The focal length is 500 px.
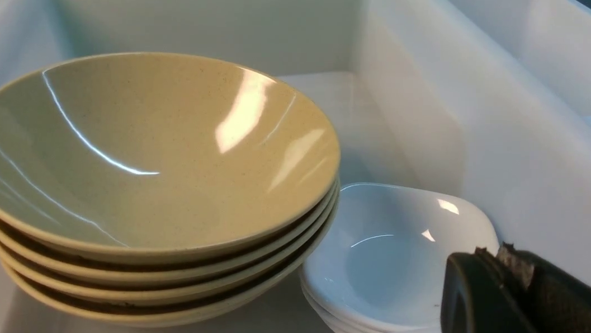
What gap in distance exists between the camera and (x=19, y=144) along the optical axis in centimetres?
32.3

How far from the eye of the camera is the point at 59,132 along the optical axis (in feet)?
1.162

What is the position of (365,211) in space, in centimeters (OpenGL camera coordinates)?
(5.3, -3.4, -38.3)

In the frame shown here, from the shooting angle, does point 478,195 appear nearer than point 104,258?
No

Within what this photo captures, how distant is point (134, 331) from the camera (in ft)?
1.211

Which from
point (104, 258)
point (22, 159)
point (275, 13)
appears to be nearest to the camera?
point (104, 258)

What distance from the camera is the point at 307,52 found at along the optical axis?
0.628 metres

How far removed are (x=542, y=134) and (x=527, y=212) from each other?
0.175 feet

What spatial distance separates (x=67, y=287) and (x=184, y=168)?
15.9 cm

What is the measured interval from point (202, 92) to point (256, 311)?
0.570 feet

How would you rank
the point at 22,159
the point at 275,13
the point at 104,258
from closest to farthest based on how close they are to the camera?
1. the point at 104,258
2. the point at 22,159
3. the point at 275,13

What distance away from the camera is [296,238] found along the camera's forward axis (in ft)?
0.916

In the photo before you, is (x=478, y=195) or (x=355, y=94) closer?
(x=478, y=195)

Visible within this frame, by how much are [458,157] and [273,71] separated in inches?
11.56

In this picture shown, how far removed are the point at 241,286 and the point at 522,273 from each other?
0.606ft

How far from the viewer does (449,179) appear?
0.430 metres

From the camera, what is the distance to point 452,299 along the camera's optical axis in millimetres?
114

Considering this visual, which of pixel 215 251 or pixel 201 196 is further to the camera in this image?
pixel 201 196

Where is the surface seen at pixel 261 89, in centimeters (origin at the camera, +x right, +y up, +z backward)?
(-2.6, 5.9, -38.7)

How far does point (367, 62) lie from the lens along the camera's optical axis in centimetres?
61.1

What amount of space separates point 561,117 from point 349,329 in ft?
0.590

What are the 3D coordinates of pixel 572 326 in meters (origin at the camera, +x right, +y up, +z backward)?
(0.048, -0.027, -0.087)

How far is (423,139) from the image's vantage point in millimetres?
476
